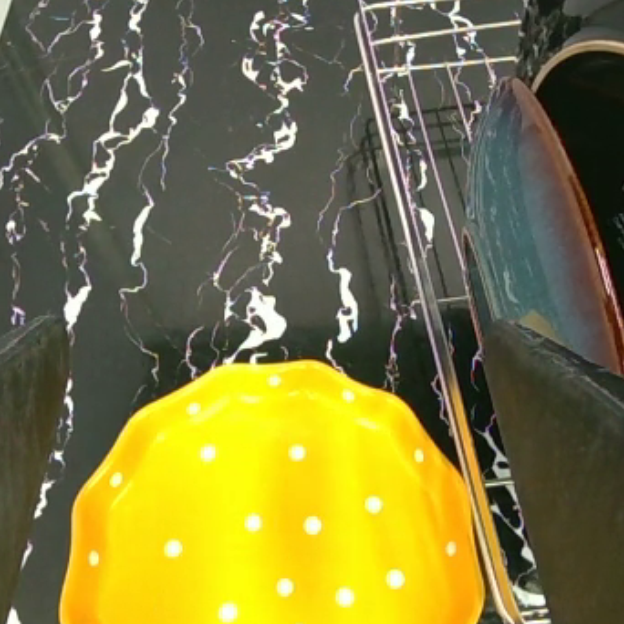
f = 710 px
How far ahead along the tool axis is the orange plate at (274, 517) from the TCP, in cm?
4.6
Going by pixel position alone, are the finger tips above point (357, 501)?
yes
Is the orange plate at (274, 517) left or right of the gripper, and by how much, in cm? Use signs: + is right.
-0.7
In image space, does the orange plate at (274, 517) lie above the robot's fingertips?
no
